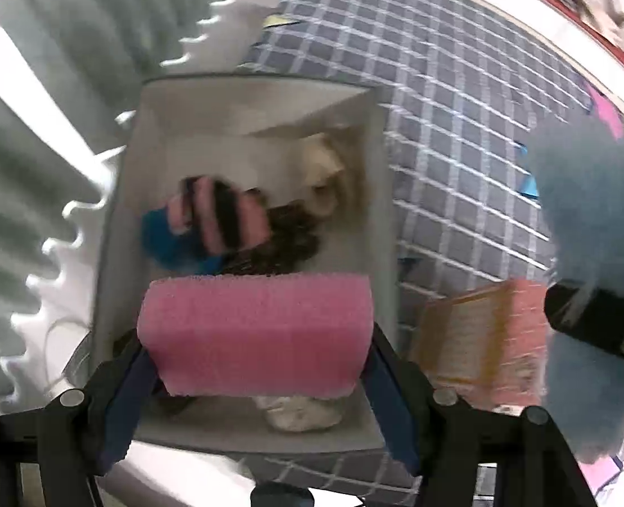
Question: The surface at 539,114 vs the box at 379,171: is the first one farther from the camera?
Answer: Yep.

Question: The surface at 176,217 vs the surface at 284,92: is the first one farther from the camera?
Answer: Nope.

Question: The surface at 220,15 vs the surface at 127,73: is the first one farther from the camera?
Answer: Yep.

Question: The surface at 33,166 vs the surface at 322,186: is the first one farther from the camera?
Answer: Yep.

